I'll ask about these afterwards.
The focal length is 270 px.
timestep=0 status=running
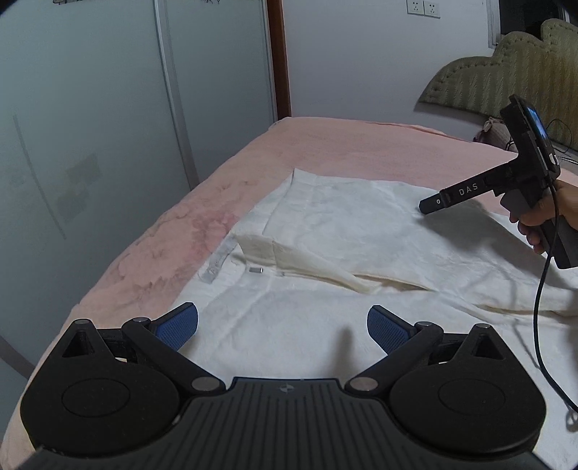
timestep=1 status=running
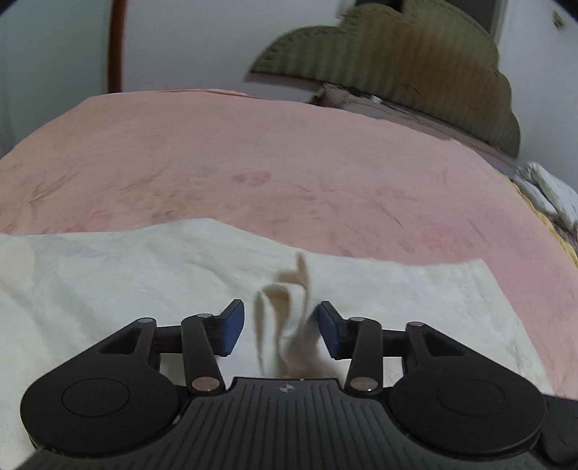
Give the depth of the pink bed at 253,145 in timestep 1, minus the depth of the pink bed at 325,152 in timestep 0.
-0.084 m
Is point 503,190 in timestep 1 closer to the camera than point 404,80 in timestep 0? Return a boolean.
true
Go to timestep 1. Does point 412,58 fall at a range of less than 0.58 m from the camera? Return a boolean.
false
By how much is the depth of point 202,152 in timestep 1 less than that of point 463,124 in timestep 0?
0.750 m
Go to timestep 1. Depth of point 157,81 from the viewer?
1.111 m
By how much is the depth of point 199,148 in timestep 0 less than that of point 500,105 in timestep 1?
0.299 m
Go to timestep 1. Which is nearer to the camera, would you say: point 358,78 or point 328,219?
point 328,219
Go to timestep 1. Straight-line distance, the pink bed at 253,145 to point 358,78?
1.132 m
